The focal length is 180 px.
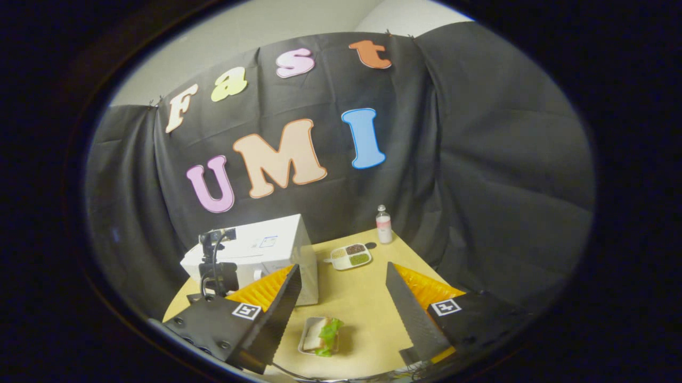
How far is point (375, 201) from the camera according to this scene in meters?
0.795

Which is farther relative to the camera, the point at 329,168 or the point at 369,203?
the point at 369,203

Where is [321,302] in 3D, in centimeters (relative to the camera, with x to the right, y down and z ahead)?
(-6.5, 38.3, 44.6)

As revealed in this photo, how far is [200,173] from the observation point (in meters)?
0.637

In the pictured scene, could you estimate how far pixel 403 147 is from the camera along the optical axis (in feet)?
2.375

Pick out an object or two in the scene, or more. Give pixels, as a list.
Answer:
- small tray [321,335]

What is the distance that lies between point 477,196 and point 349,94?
77.3 cm

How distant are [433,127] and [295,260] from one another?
34.18 inches

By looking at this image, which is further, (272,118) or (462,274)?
(462,274)

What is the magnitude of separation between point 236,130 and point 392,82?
0.777 meters

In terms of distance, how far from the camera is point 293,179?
0.707 m

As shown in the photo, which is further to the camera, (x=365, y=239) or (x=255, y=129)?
(x=365, y=239)

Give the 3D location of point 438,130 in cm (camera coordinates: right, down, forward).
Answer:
(49.5, -38.2, 70.5)

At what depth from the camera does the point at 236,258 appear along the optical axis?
0.367 m

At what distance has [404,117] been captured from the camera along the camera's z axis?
68.0 centimetres

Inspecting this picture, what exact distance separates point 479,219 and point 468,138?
43.1 centimetres

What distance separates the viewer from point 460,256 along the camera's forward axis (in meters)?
0.777

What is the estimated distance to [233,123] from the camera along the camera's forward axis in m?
0.595
